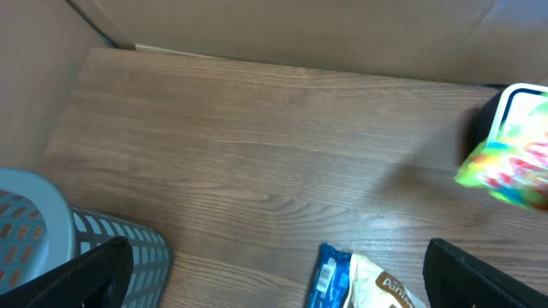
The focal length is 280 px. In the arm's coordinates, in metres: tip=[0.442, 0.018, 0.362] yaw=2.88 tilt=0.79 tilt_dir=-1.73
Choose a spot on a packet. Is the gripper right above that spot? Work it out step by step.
Packet: pixel (354, 285)
Where the gripper would land: (295, 250)
Error right in the picture ≈ 0.085 m
Error up in the picture ≈ -0.048 m
Picture right, in the arm's axes = (cos(yaw), sin(yaw)) = (cos(2.88), sin(2.88)) = (-0.966, 0.259)
Picture up, in the arm's axes = (-sin(yaw), cos(yaw)) = (-0.259, -0.966)
Move = error right × picture right + error up × picture up = 0.085 × (-0.966, 0.259) + (-0.048) × (-0.259, -0.966) = (-0.070, 0.068) m
New position = tip + move = (0.442, 0.018) + (-0.070, 0.068) = (0.372, 0.086) m
Distance to move = √((-0.070)² + 0.068²) = 0.098 m
Lined up (within 0.02 m)? 0.098 ≥ 0.02, so no
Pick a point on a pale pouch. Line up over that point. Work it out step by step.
Pale pouch: pixel (378, 290)
Where the gripper would land: (295, 250)
Error right in the picture ≈ 0.114 m
Error up in the picture ≈ -0.052 m
Picture right, in the arm's axes = (cos(yaw), sin(yaw)) = (cos(2.88), sin(2.88)) = (-0.966, 0.259)
Picture up, in the arm's axes = (-sin(yaw), cos(yaw)) = (-0.259, -0.966)
Move = error right × picture right + error up × picture up = 0.114 × (-0.966, 0.259) + (-0.052) × (-0.259, -0.966) = (-0.097, 0.080) m
New position = tip + move = (0.442, 0.018) + (-0.097, 0.080) = (0.345, 0.098) m
Distance to move = √((-0.097)² + 0.080²) = 0.126 m
Lined up before the move (within 0.02 m)? 0.126 ≥ 0.02, so no
